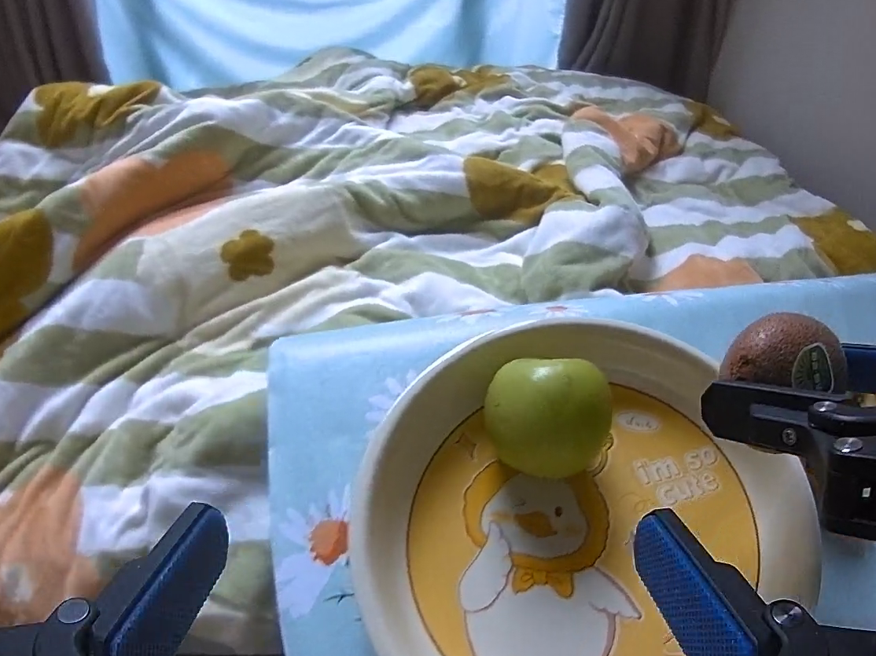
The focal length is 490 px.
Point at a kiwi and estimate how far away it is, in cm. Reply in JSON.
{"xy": [783, 349], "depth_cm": 12.6}
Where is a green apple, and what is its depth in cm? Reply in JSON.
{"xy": [547, 409], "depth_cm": 17.5}
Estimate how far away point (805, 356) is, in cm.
12.4
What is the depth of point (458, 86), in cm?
90.5
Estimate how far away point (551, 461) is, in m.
0.179
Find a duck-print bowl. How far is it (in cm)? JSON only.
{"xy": [513, 618], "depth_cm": 16.8}
